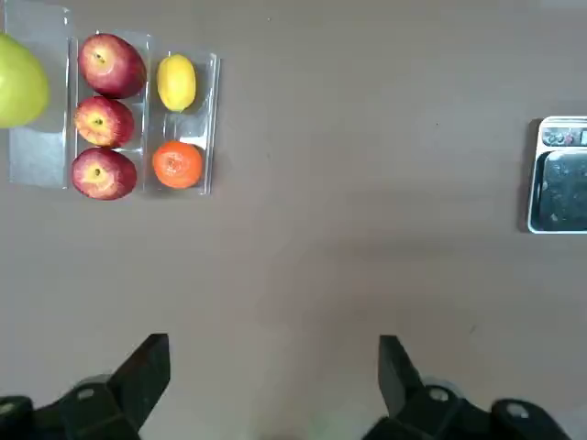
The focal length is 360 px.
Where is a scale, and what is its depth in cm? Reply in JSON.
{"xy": [559, 174], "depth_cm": 61.4}
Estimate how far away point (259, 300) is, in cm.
67.1
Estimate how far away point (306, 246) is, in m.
0.65
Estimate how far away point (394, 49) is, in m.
0.60
